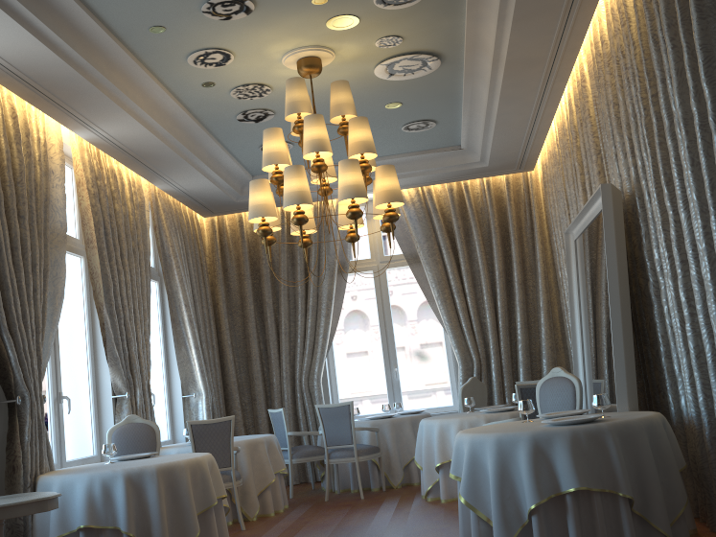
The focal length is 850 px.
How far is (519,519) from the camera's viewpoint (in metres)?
5.70

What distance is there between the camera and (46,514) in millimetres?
6497

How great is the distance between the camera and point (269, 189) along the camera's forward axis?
7.41 m

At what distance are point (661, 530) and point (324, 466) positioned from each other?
593 centimetres

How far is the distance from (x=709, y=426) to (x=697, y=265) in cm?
107

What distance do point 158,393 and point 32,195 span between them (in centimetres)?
464

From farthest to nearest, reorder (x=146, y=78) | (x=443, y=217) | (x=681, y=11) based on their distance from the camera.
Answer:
(x=443, y=217) > (x=146, y=78) > (x=681, y=11)

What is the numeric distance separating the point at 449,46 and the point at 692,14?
3437mm

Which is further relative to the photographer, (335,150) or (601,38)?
(335,150)

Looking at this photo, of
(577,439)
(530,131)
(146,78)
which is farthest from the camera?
(530,131)

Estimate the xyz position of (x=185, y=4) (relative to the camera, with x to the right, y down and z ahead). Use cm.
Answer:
(-135, -206, 654)

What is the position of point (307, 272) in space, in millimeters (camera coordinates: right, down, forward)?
(-767, 64, 12782)

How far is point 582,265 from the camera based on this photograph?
8574 mm

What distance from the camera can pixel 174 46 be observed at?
728 cm

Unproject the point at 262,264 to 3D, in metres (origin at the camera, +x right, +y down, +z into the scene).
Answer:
(-1.43, -0.06, 12.65)

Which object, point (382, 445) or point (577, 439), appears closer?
point (577, 439)

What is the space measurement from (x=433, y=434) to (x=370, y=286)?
10490 mm

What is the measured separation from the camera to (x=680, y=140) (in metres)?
5.60

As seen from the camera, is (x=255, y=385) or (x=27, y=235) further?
(x=255, y=385)

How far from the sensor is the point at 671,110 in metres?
5.80

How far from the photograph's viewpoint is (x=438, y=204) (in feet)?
41.2

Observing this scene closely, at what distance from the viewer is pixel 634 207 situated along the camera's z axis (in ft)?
23.4

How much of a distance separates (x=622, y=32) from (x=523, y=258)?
604 centimetres
